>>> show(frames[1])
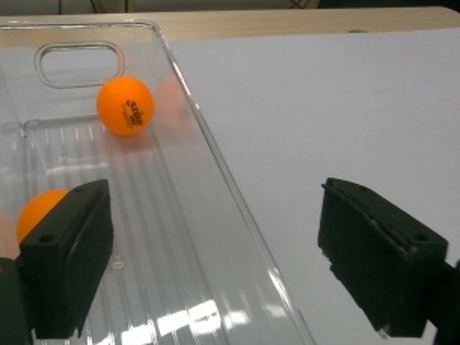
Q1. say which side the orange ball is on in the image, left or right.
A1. left

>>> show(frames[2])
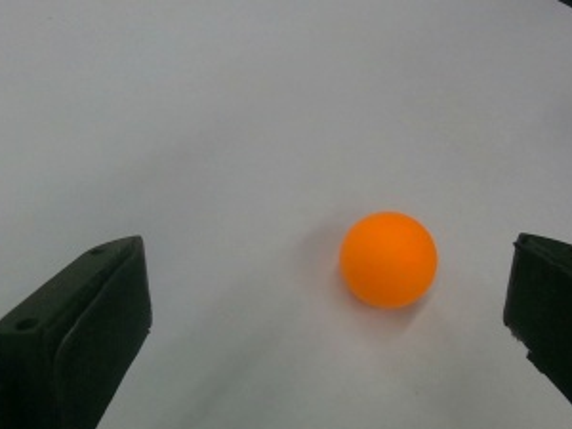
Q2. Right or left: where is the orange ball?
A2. right

